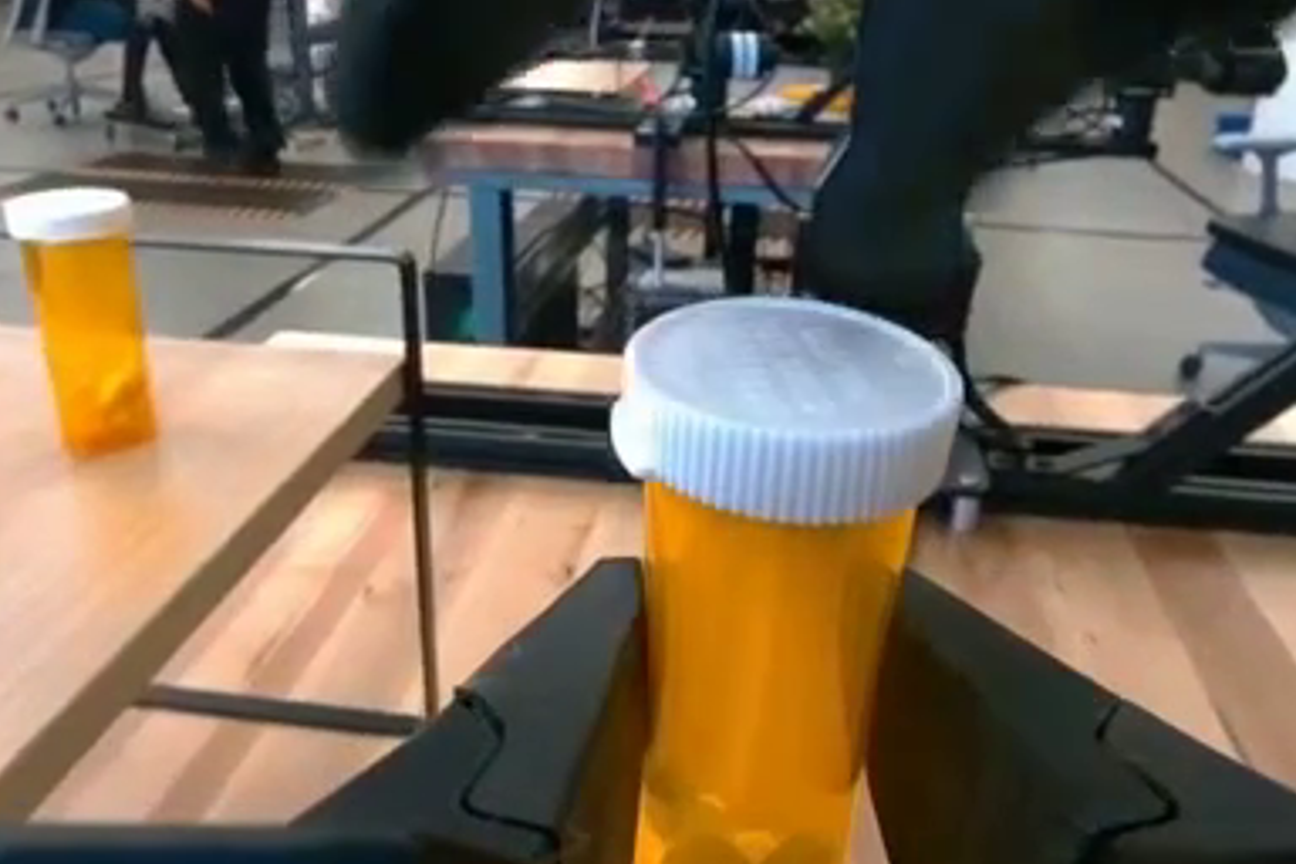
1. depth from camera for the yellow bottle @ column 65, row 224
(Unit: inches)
10.1 inches
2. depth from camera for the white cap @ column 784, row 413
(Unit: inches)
3.3 inches
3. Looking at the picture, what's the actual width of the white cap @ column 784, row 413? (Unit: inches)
1.0 inches
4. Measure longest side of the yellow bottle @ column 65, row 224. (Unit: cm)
6.5 centimetres
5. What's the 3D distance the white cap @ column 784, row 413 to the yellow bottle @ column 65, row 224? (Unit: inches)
9.3 inches
